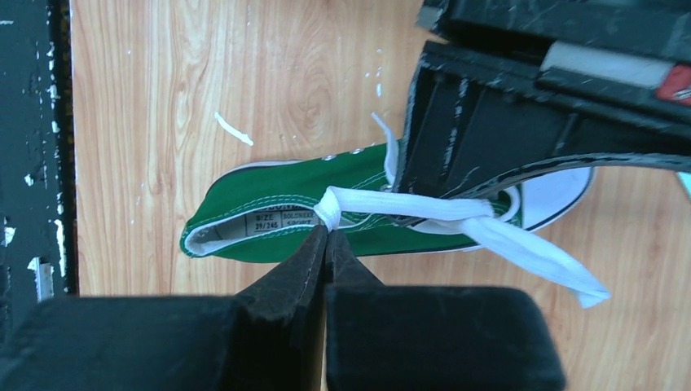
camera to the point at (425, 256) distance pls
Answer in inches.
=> Its depth is about 10.5 inches.
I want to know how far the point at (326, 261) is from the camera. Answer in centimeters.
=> Roughly 11.2 centimeters.
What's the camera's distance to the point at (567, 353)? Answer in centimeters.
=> Close to 28.5 centimeters.
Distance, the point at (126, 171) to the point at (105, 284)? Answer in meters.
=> The distance is about 0.088 meters.
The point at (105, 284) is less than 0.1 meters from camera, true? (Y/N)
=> N
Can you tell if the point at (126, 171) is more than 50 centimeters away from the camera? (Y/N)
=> N
